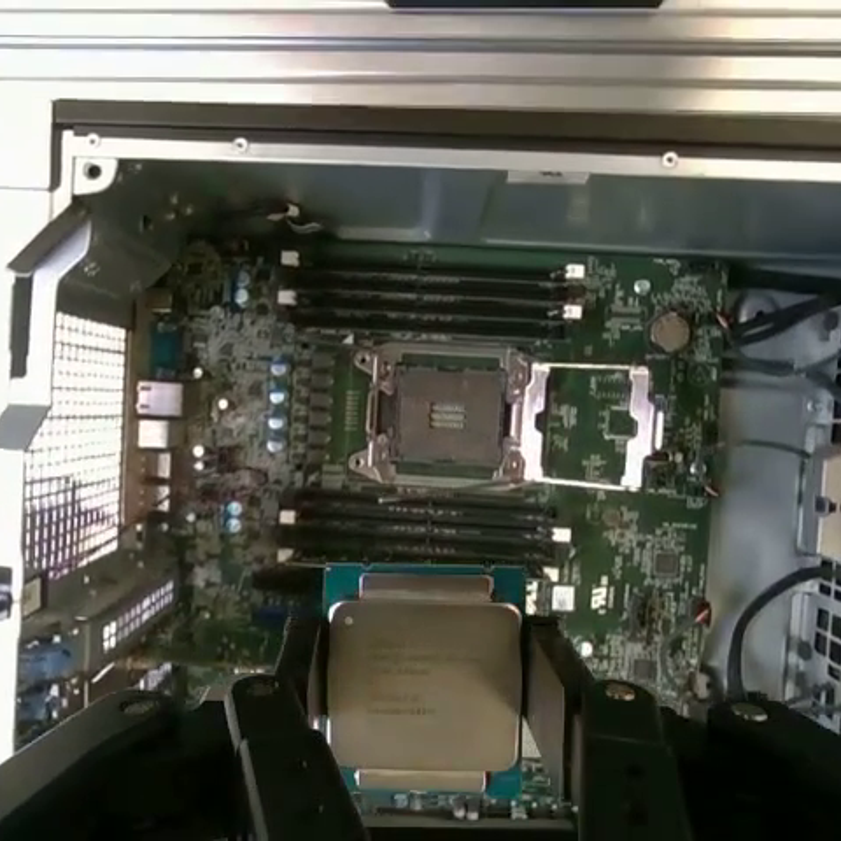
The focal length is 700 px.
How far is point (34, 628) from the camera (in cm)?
25.5
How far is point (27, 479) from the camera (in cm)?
24.2
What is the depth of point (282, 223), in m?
0.350
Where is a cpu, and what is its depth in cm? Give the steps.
Location: (423, 691)
Endpoints: (419, 791), (422, 570)
Size in the image = √((422 − 419)² + (791 − 570)²) = 221 px
Physical size ≈ 4.9 cm
Distance from the camera = focal length × physical size ÷ size in the image = 700 × 4.9 ÷ 221 = 15.5 cm
